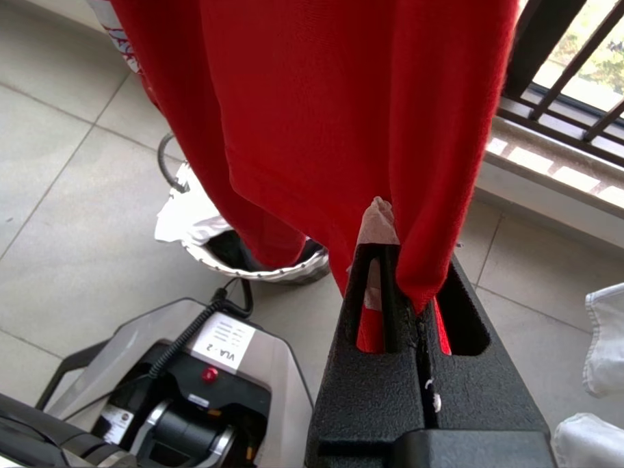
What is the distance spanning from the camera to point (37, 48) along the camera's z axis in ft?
4.757

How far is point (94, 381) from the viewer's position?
0.941m

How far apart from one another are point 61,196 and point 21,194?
0.361ft

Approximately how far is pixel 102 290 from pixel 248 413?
570 millimetres

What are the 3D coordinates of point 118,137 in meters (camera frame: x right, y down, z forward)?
(-0.557, -0.280, 1.351)

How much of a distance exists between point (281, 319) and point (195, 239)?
0.353 meters

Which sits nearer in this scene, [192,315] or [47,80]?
[192,315]

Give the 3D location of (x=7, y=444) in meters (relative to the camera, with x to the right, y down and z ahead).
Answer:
(-0.203, 0.142, 0.321)

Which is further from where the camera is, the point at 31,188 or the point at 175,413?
the point at 31,188

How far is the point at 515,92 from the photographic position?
0.921m

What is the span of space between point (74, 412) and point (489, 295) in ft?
3.203

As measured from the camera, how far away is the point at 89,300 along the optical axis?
1225 millimetres

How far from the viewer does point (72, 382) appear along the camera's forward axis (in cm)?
96.6

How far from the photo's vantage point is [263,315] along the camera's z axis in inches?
45.55

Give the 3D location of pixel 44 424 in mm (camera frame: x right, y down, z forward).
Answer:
(-217, 156, 385)

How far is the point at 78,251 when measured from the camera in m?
1.265

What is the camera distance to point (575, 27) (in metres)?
0.756

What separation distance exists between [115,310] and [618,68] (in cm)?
127.9

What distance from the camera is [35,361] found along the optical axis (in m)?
1.188

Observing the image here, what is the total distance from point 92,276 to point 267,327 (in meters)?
0.495
